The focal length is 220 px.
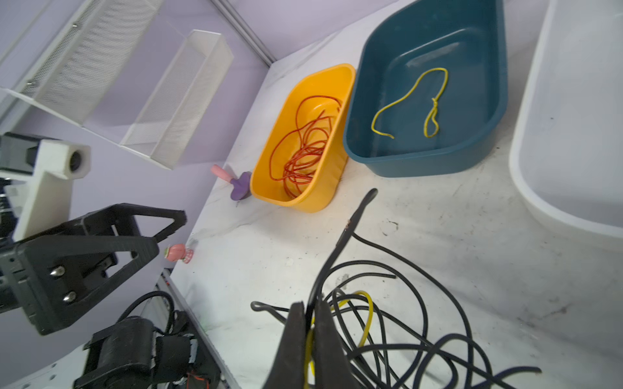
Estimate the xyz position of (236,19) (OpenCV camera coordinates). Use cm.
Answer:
(-22.3, -49.3, 68.2)

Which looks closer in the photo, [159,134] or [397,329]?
[397,329]

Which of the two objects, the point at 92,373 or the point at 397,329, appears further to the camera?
the point at 92,373

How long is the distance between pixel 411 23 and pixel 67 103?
1.948ft

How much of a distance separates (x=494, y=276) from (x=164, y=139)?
1.875ft

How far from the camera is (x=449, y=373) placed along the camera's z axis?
0.614 feet

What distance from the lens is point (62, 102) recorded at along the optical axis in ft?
1.247

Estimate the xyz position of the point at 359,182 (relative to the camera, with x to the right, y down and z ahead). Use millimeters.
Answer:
(77, -7, 327)

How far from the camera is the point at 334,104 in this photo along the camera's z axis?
0.437 metres

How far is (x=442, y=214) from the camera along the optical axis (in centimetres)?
24.0

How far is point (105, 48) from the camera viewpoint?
421 mm

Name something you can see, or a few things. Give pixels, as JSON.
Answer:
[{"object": "black cable", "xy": [350, 229]}, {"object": "yellow cable", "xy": [372, 313]}]

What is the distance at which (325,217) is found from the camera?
340 mm

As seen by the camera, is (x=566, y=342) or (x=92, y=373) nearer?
(x=566, y=342)

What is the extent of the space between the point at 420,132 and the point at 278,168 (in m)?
0.255

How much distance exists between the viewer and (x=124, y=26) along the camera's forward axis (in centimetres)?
43.2

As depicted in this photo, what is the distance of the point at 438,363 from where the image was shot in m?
0.194

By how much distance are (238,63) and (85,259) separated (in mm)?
691
